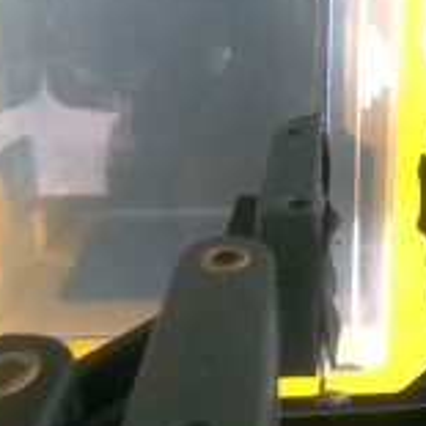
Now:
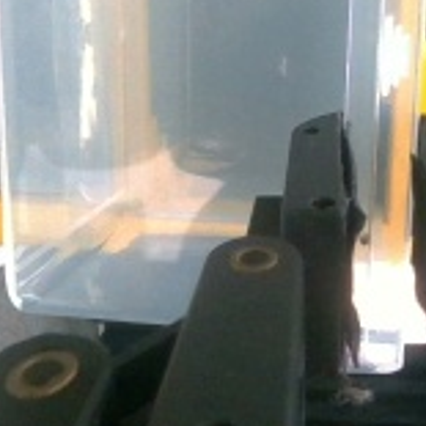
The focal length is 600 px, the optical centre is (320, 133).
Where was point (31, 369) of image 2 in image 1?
on the gripper
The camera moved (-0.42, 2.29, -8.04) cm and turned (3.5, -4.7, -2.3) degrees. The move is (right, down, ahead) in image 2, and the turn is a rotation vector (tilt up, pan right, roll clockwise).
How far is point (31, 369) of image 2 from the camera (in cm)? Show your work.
In image 1: it moves with the camera, so can't triangulate
Estimated depth ≈ 5.9 cm
